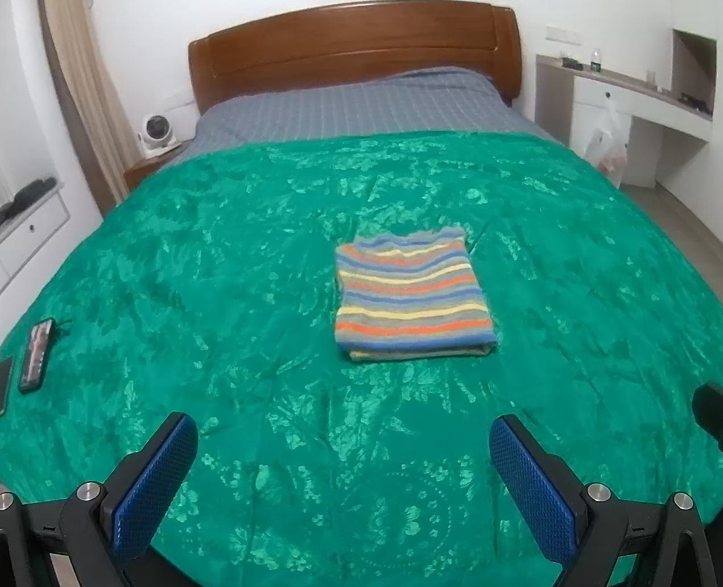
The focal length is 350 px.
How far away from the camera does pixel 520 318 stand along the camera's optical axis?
0.414 m

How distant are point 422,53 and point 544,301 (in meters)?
1.700

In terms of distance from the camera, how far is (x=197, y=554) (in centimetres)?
23.2

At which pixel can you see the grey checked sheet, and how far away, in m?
(363, 109), 1.352 m

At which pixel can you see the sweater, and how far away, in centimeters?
[413,302], 42.8 centimeters

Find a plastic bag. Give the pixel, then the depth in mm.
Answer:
(608, 137), 1316 mm

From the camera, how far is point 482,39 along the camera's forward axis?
1451 mm

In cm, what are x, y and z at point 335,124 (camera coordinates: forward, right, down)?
(128.3, -9.7, -67.9)

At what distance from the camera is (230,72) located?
1598 mm

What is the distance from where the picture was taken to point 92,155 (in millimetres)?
1631

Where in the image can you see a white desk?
(625, 109)

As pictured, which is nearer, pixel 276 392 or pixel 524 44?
pixel 276 392

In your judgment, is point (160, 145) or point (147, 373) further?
point (160, 145)

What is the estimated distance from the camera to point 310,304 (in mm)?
474

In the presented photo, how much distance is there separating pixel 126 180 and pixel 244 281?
1.887m

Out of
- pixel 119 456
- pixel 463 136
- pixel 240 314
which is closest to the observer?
pixel 119 456

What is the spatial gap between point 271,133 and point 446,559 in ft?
4.704

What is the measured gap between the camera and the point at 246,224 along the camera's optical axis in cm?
68.4

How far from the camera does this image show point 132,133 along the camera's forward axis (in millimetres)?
1880

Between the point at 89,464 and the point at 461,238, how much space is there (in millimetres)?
616

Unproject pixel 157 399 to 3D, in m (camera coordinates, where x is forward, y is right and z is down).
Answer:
(0.365, -0.253, 0.129)

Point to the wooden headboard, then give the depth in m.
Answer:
[355,46], 1.530 m

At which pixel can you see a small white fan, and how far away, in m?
(156, 132), 1.774 m
